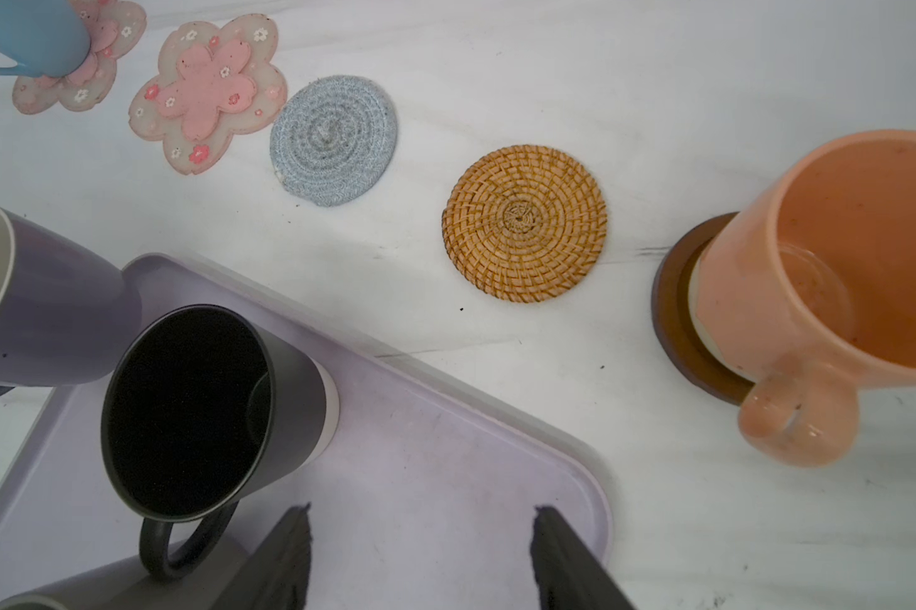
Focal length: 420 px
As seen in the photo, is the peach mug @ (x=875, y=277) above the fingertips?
Yes.
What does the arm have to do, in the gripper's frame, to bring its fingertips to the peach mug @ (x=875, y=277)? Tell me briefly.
224 mm right, 3 mm up and 130 mm forward, gripper frame.
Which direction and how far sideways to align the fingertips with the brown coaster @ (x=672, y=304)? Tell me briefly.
That's 148 mm right.
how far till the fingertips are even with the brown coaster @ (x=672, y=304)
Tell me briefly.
Looks like 161 mm.
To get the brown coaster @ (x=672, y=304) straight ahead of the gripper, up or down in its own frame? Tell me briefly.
It's down.
